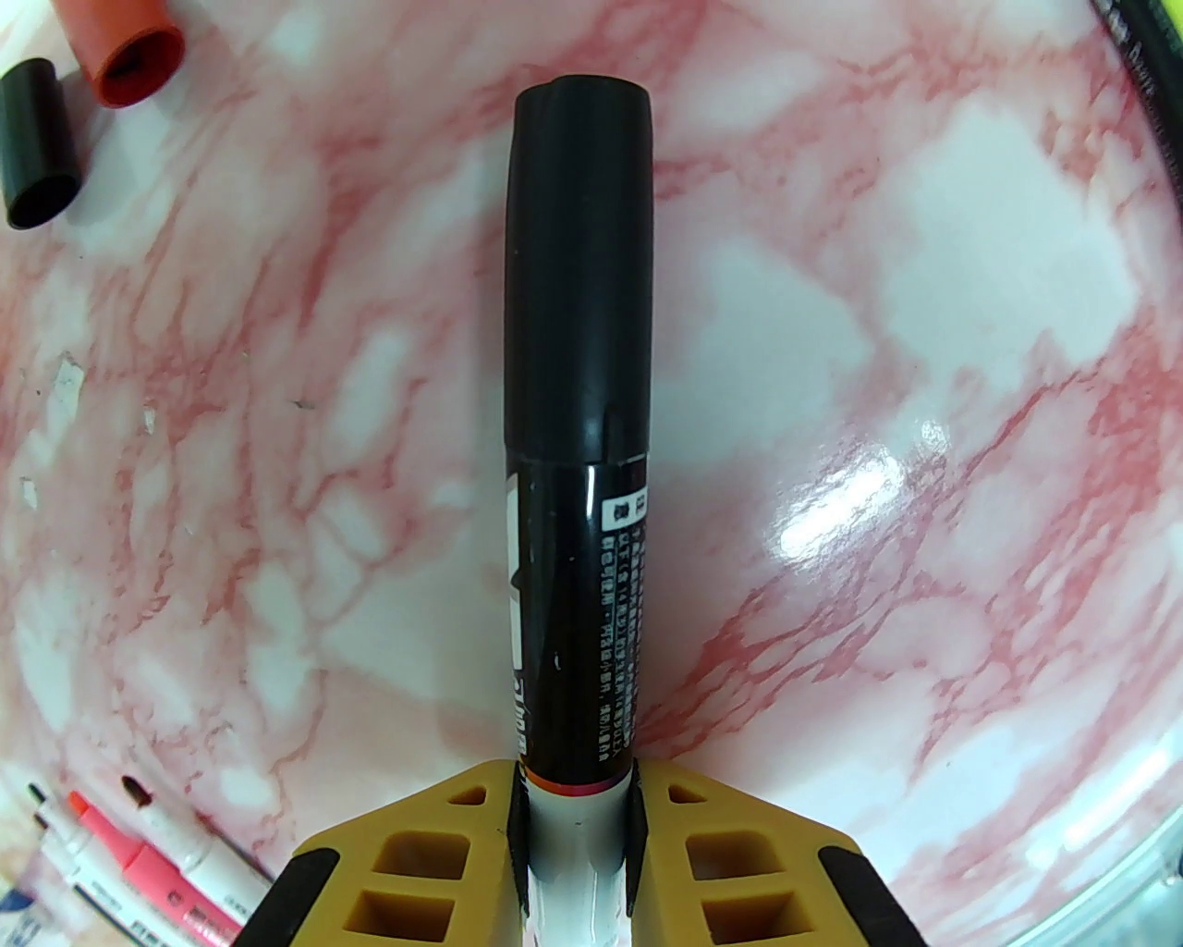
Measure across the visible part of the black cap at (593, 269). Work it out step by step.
Actual size: about 1.4 cm
Opposite edges: (505, 268), (651, 270)
Apparent size = sqrt((651 - 505)^2 + (270 - 268)^2) = 146 px
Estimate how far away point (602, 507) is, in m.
0.06
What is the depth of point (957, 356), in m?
0.07
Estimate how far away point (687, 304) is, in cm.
6.9
